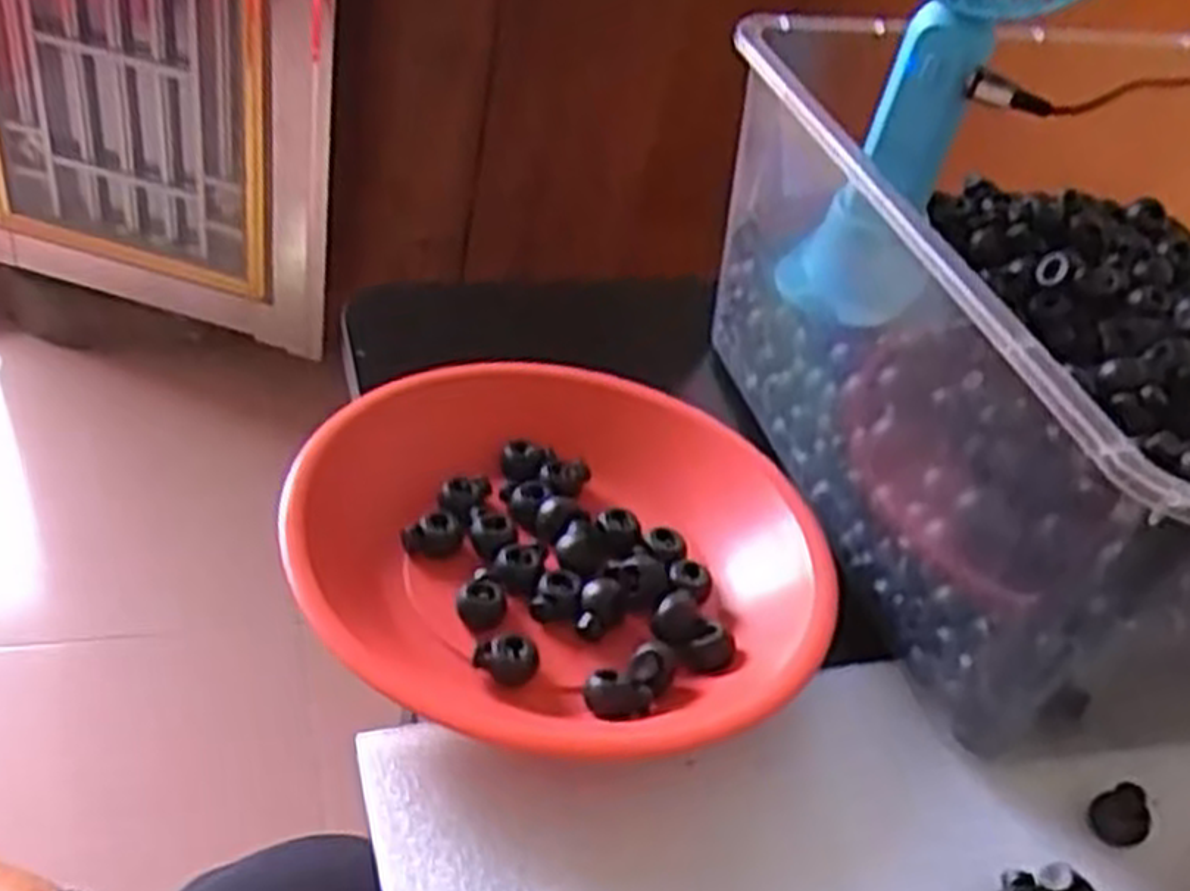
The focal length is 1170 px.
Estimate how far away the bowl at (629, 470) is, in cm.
42.6
